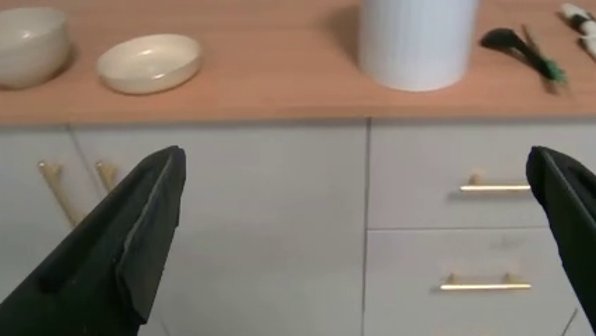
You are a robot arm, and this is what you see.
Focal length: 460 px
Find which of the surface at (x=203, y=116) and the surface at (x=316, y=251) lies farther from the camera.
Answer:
The surface at (x=316, y=251)
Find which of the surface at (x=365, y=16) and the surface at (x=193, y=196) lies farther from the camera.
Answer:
The surface at (x=193, y=196)
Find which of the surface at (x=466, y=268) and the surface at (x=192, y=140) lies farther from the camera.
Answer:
The surface at (x=466, y=268)
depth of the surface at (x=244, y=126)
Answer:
568 mm
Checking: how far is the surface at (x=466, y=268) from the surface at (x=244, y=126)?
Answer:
425 mm
